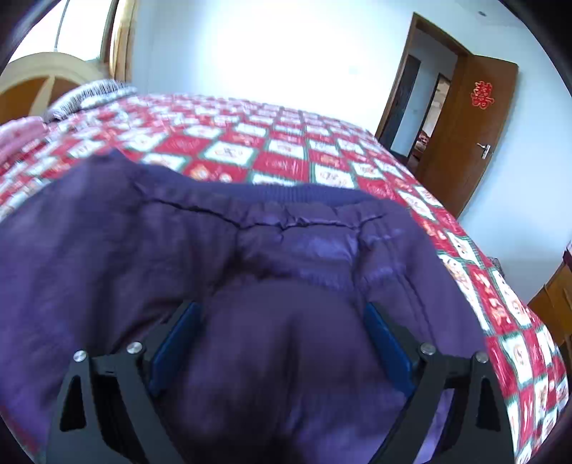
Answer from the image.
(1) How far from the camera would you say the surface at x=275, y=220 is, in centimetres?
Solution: Around 15.6 centimetres
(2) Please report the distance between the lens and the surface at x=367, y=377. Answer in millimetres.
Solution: Around 77 millimetres
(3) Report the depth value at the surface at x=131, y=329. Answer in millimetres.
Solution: Around 81 millimetres
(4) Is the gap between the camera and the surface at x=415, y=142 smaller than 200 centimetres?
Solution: No
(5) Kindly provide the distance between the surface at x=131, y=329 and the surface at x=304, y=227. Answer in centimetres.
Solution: Around 12.4 centimetres
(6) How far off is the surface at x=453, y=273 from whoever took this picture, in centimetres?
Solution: Around 24.4 centimetres
